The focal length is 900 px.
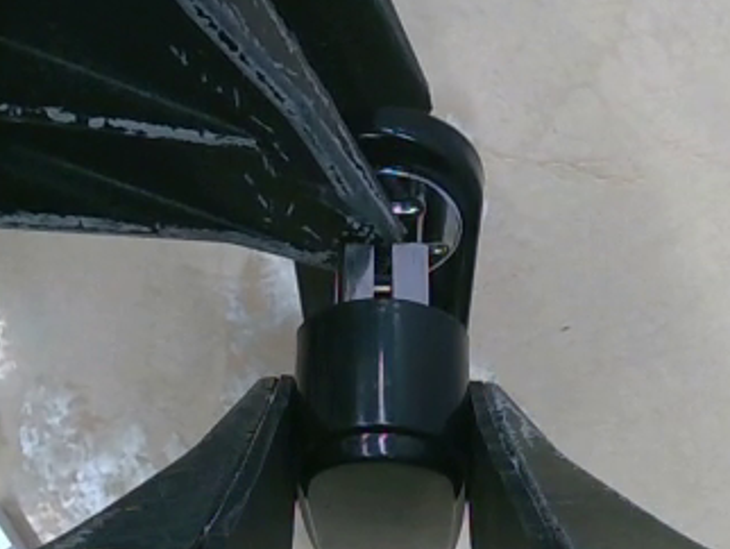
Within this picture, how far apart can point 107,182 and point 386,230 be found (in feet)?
0.152

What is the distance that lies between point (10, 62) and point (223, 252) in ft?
0.613

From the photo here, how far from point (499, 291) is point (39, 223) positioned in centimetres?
20.0

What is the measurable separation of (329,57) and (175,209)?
43 mm

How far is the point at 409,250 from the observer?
15.0 centimetres

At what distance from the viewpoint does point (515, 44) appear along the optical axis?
0.337 m

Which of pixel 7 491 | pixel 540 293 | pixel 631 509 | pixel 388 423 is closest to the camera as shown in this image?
pixel 631 509

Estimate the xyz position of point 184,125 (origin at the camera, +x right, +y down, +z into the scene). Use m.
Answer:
(-0.026, -0.022, 0.132)

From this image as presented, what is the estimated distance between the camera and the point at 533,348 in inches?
12.29

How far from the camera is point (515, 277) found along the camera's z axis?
31.7 centimetres

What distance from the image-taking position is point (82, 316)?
30.3 centimetres

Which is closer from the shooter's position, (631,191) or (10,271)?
(10,271)

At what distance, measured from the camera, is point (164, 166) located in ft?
0.472

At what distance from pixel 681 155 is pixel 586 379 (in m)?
0.094

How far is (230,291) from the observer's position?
30.8 cm

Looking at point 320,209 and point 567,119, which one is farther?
point 567,119

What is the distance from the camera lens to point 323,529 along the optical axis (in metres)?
0.142

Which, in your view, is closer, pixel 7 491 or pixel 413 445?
pixel 413 445

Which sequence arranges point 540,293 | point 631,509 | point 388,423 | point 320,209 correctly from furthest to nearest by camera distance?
point 540,293 > point 320,209 > point 388,423 > point 631,509

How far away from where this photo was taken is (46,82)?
127 mm

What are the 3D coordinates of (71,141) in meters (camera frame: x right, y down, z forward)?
(-0.046, -0.021, 0.141)

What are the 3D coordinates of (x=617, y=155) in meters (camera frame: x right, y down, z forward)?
(0.094, -0.044, 0.330)
